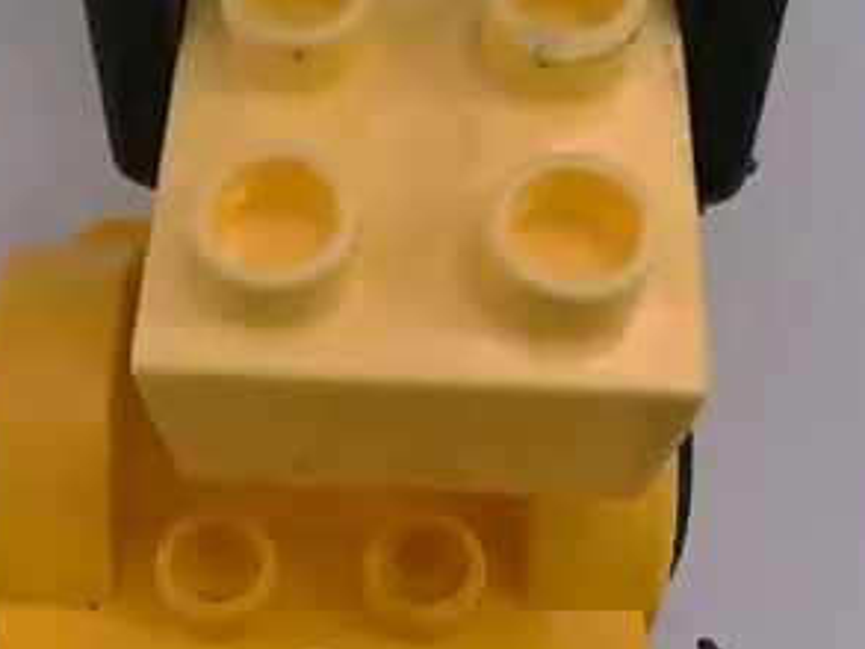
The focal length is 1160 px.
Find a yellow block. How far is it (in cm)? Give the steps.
Location: (420, 275)
Edge pixels: (159, 192), (696, 197)
Size in pixels = sqrt((696 - 159)^2 + (197 - 192)^2) = 537 px
Real size: about 3.2 cm
Distance = focal length * real size / size in pixels = 1160 * 3.2 / 537 = 6.9 cm
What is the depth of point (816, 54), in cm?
16.5
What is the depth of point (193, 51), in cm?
7.4
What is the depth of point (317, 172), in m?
0.067
